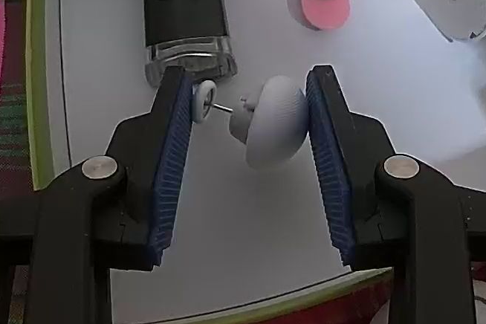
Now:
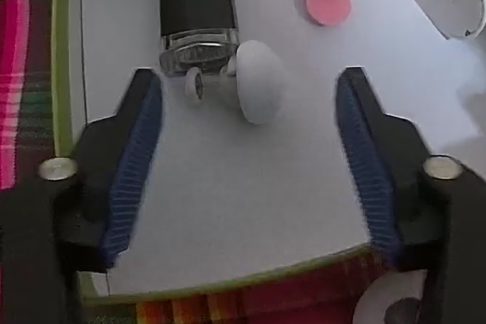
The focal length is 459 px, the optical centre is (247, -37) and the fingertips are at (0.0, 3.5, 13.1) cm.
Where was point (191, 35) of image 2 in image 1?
[179, 44]
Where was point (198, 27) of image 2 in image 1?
[187, 36]
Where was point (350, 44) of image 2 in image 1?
[348, 48]
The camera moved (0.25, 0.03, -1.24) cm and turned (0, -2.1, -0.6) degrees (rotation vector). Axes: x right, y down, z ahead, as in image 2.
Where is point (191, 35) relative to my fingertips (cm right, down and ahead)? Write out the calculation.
In image 1: (179, 44)
Lens distortion: small
Without the rotation = (179, 44) rotated by (0, 2.1, 0.6) degrees = (195, 43)
Parallax in y = 43 - 35 = 8 px, too small to triangulate
Depth by eye ≈ 14.2 cm
Right of the camera = (x - centre x) · depth / focal length = (191 - 247) · 14.2 / 459 = -1.7 cm
Down from the camera = (y - centre y) · depth / focal length = (35 - (-37)) · 14.2 / 459 = 2.2 cm
From the fingertips = (right, down, depth) - fingertips = (-1.7, 2.2, 14.2) - (0.0, 3.5, 13.1) = (-1.7, -1.3, 1.1) cm
Is that point where the fingertips would close? maybe
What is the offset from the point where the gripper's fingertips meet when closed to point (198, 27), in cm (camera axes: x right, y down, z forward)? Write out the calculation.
In image 1: (187, 36)
Lens distortion: small
Without the rotation = (187, 36) rotated by (0, 2.1, 0.6) degrees = (203, 35)
Parallax in y = 35 - 27 = 8 px, too small to triangulate
Depth by eye ≈ 14.3 cm
Right of the camera = (x - centre x) · depth / focal length = (198 - 247) · 14.3 / 459 = -1.5 cm
Down from the camera = (y - centre y) · depth / focal length = (27 - (-37)) · 14.3 / 459 = 2.0 cm
From the fingertips = (right, down, depth) - fingertips = (-1.5, 2.0, 14.3) - (0.0, 3.5, 13.1) = (-1.5, -1.5, 1.2) cm
Is that point where the fingertips would close? no
